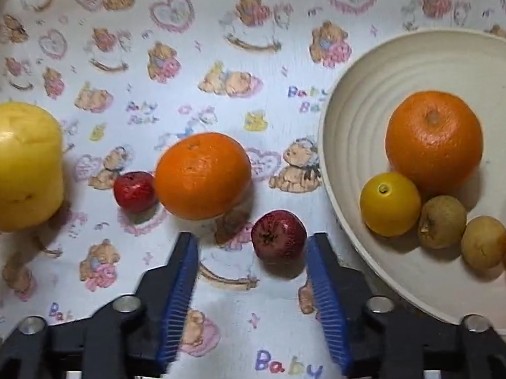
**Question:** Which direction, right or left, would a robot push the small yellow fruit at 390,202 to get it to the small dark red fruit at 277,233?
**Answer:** Left.

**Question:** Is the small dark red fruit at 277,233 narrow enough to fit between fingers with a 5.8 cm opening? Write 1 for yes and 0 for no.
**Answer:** 1

